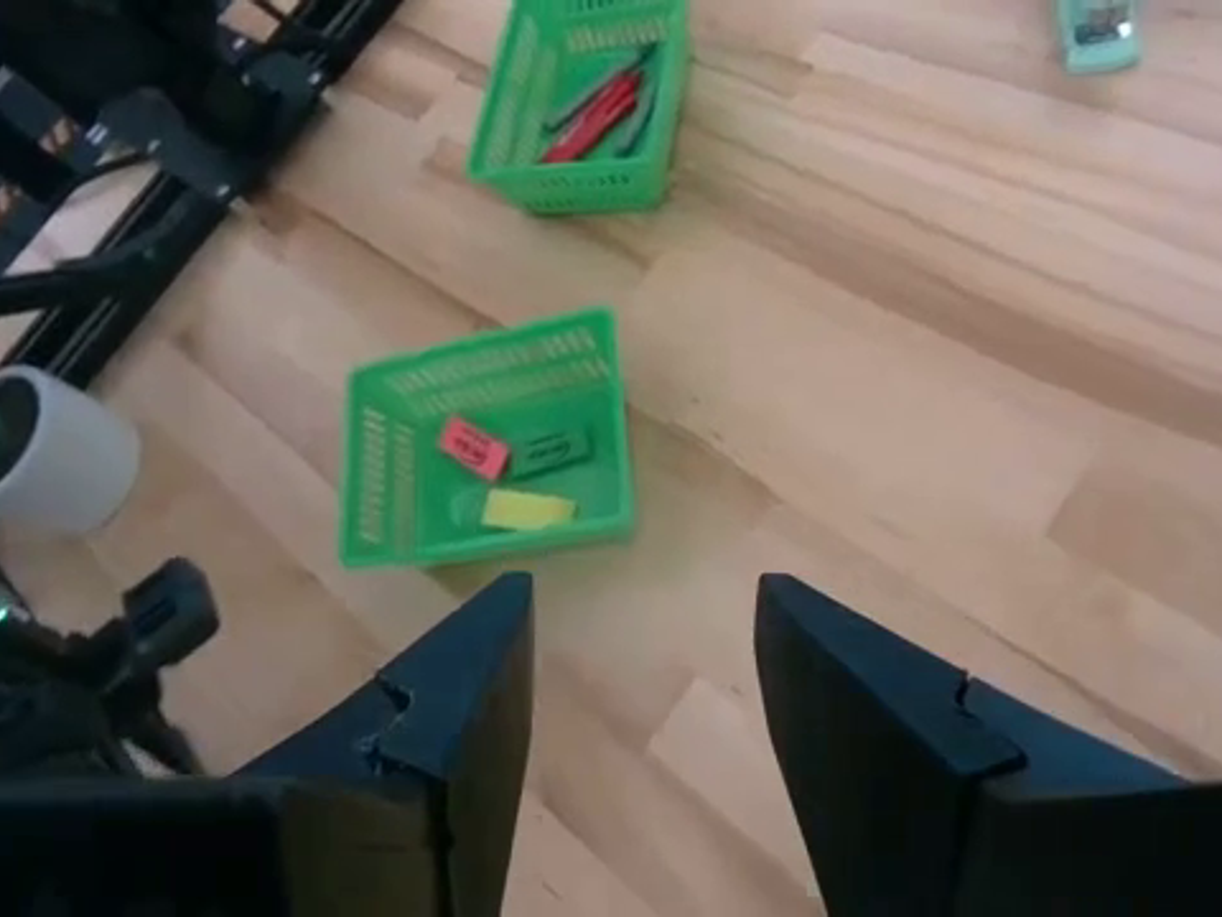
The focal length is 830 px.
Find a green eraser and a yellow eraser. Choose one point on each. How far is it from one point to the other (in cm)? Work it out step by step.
Green eraser: pixel (551, 449), depth: about 45.1 cm
Yellow eraser: pixel (518, 510), depth: about 44.0 cm
Gap across the image: about 3.7 cm
Depth gap = 45.1 - 44.0 = 1.1 cm
Straight-line distance = sqrt(gap across the image^2 + depth gap^2) = sqrt(3.7^2 + 1.1^2) = 3.9 cm
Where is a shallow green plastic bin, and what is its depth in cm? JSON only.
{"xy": [568, 42], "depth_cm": 54.2}
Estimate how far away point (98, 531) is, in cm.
55.7
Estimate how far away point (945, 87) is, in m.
0.448
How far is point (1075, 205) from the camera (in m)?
0.401
